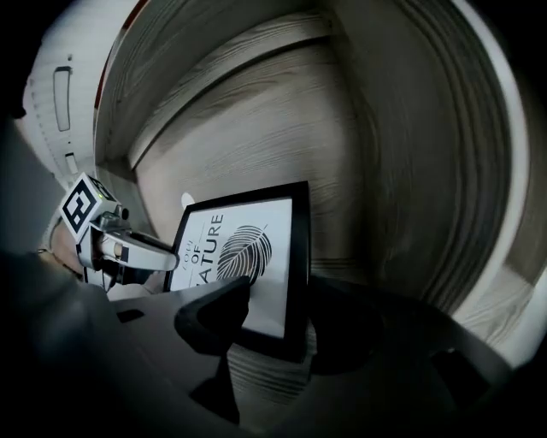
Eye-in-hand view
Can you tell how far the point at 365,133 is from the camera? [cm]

9.9 cm.

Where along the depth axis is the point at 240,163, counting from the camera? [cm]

16.5 cm.

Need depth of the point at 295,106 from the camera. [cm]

11.7 cm.

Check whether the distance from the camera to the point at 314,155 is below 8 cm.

No.

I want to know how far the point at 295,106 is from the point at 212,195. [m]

0.175 m.

